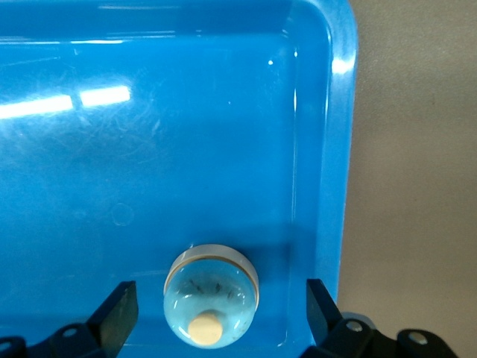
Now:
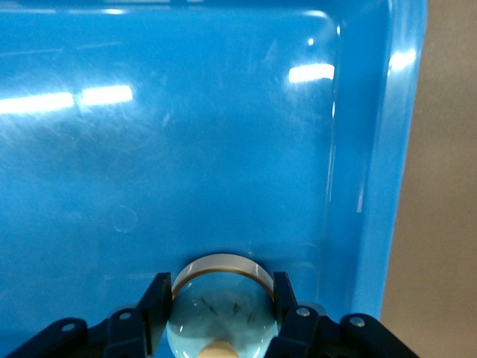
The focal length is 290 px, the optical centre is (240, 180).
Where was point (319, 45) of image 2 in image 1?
[280, 64]
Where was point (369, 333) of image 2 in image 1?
on the gripper
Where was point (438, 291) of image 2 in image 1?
[394, 267]
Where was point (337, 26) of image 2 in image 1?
[295, 50]
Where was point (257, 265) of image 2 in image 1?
[237, 250]
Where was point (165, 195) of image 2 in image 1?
[156, 193]
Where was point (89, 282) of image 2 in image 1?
[94, 270]
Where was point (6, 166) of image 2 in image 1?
[20, 173]
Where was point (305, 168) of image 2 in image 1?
[274, 166]
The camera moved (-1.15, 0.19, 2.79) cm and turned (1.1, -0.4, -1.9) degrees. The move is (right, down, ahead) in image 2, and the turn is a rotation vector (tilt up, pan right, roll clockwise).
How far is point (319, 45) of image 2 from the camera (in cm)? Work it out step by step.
In image 1: (280, 64)
Lens distortion: small
With the camera's turn undone = (280, 64) rotated by (-1.1, 0.4, 1.9) degrees = (285, 72)
Parallax in x = 285 - 319 = -34 px
Pixels from centre = 285 - 240 = 45 px
Depth = (focal length × move right - pixels from centre × move ahead) / parallax = (290 × (-1.15) - 45 × 2.79) / (-34) = (-333.5 - 125.55) / (-34) = -459.05 / (-34) = 13.5 cm
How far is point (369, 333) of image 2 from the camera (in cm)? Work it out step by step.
In image 1: it moves with the camera, so can't triangulate
Estimated depth ≈ 9.8 cm
